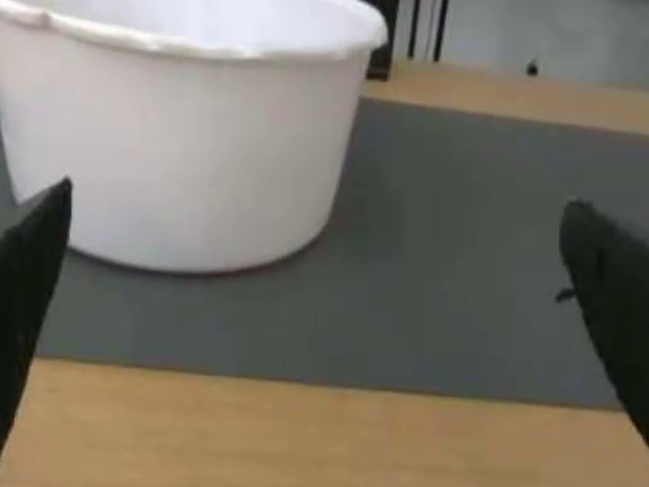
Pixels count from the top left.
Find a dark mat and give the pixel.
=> (x=449, y=258)
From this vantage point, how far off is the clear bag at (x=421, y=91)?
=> Not found
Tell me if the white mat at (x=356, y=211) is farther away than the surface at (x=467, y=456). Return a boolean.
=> White mat not visible
